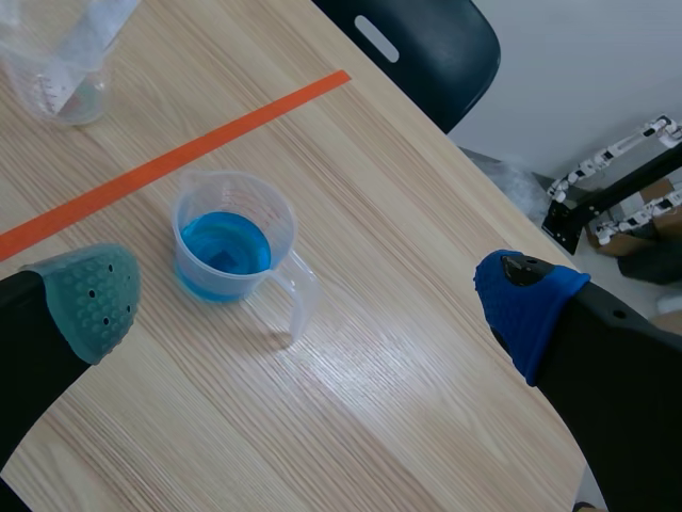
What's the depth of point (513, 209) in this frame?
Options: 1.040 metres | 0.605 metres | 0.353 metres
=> 0.605 metres
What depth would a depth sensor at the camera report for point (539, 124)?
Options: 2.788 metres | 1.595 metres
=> 1.595 metres
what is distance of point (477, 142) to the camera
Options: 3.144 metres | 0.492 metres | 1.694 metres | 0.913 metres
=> 1.694 metres
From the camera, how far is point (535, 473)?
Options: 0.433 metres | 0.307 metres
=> 0.433 metres
